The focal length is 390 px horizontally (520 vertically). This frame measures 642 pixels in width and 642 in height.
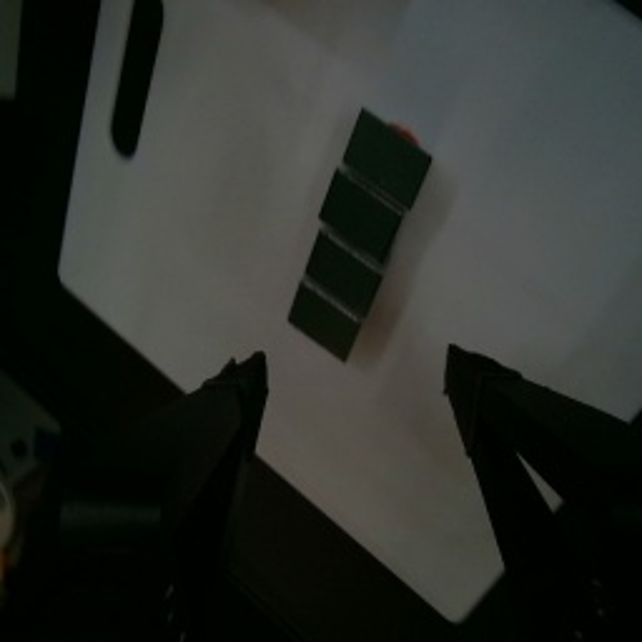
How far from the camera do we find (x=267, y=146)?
0.245m

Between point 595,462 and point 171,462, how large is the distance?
82 mm

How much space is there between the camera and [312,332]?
0.748 feet

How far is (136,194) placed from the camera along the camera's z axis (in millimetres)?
281

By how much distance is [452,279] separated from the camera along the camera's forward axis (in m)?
0.233

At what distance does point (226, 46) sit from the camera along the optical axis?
236mm

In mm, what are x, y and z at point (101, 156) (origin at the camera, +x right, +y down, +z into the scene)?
(-161, -89, 281)

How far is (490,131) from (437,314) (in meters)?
0.082

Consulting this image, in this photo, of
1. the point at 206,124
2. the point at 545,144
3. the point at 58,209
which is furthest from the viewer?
the point at 58,209

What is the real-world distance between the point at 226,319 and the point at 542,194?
0.210 meters

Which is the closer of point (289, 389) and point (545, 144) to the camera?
point (545, 144)

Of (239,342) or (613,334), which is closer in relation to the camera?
(613,334)

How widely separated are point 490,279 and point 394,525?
15.2 cm

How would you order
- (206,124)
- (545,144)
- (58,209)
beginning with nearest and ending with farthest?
(545,144) < (206,124) < (58,209)

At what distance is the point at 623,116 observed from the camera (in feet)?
0.625

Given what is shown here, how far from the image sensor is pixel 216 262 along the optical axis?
0.276 m

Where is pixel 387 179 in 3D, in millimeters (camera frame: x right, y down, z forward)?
(32, -53, 195)

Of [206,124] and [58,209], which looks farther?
[58,209]

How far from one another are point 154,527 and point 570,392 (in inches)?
9.37

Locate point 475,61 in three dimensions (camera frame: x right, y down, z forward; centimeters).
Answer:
(7.9, -10.1, 20.2)

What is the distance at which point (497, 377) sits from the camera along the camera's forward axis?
11.4cm

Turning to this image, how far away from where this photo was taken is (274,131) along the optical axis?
0.241 m

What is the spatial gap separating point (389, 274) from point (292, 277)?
0.214 feet
